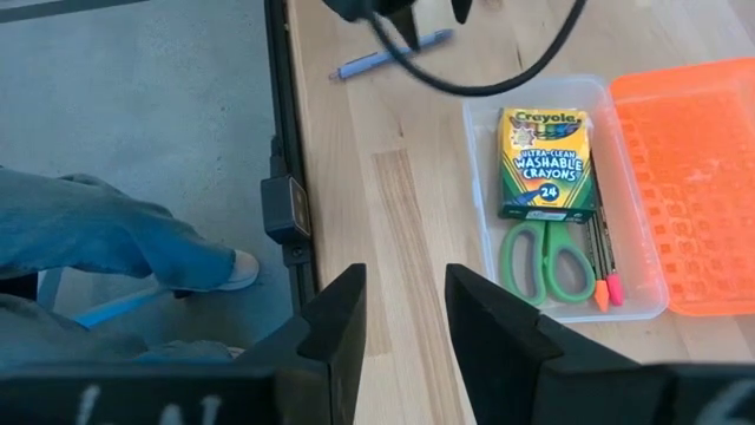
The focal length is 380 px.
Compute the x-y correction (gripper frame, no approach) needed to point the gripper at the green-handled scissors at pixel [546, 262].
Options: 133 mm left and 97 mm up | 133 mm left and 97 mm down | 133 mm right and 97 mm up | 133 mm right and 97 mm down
133 mm right and 97 mm down
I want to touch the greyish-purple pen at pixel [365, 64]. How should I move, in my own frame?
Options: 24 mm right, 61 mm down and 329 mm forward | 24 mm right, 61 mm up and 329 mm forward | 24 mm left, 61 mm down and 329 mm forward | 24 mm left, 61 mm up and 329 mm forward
24 mm left, 61 mm up and 329 mm forward
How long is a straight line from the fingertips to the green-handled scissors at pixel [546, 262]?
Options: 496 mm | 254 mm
254 mm
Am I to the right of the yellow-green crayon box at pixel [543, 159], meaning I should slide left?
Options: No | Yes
No
